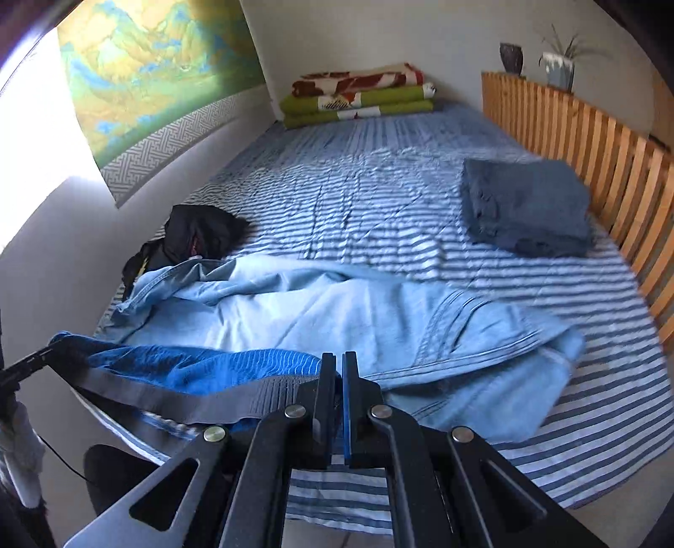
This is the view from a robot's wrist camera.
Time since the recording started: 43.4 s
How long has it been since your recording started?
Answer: It has been 43.4 s since the recording started.
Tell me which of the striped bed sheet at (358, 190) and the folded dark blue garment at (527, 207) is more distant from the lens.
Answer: It's the striped bed sheet.
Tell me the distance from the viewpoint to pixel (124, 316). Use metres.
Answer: That's 0.452 m.
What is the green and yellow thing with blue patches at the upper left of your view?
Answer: It is a colourful picture or hanging on the wall, with a patterned grey and white border.
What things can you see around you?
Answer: I can see a bed with a striped sheet, several pieces of clothing, a folded stack of bedding, a slatted wooden headboard or rail, two pots, a colourful wall hanging and black gripper jaws.
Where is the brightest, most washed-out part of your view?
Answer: The brightest, washed-out area is at the upper left, beside the colourful wall hanging.
